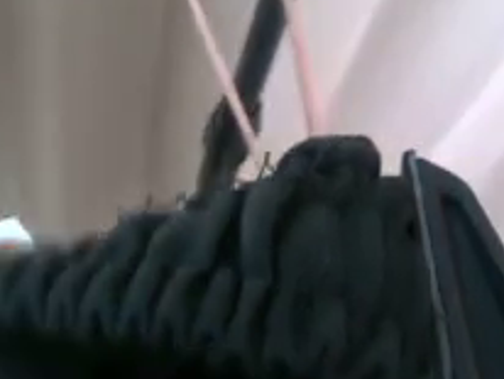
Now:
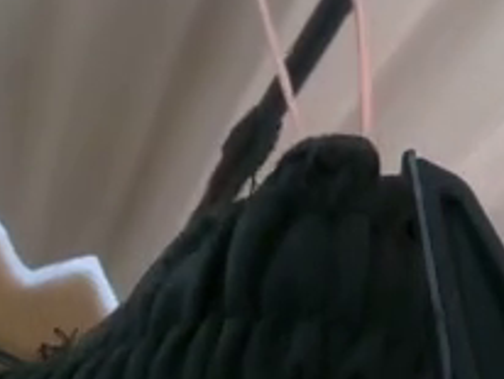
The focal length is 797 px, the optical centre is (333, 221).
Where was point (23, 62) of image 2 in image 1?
[5, 65]
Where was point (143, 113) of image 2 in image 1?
[138, 97]
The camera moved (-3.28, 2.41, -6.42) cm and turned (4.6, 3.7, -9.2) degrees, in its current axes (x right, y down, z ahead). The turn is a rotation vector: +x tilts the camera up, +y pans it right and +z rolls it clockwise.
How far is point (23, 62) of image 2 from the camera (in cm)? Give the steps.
In image 1: (5, 65)
Lens distortion: small
Without the rotation = (5, 65) rotated by (-4.6, -3.7, 9.2) degrees = (-26, 72)
Shift in x = -26 - 23 = -49 px
Pixels from centre = -26 - 333 = -359 px
Depth = (focal length * move right - pixels from centre * move ahead) / shift = (797 * (-3.28) - (-359) * (-6.42)) / (-49) = (-2614.16 - 2304.78) / (-49) = -4918.94 / (-49) = 100.4 cm
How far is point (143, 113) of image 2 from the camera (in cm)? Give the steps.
In image 1: (138, 97)
Lens distortion: small
Without the rotation = (138, 97) rotated by (-4.6, -3.7, 9.2) degrees = (103, 126)
Shift in x = 103 - 143 = -40 px
Pixels from centre = 103 - 333 = -230 px
Depth = (focal length * move right - pixels from centre * move ahead) / shift = (797 * (-3.28) - (-230) * (-6.42)) / (-40) = (-2614.16 - 1476.6) / (-40) = -4090.76 / (-40) = 102.3 cm
